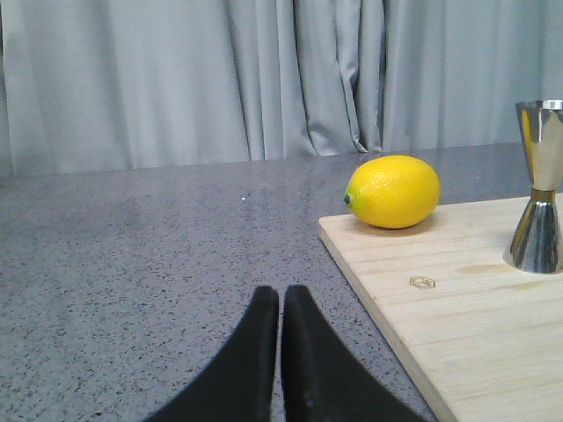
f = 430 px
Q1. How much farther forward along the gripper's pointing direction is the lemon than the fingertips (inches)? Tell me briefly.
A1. Approximately 9.3 inches.

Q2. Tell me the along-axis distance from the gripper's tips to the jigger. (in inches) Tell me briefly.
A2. The jigger: 6.9 inches.

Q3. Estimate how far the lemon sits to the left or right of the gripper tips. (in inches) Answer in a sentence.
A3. That's 3.8 inches right.

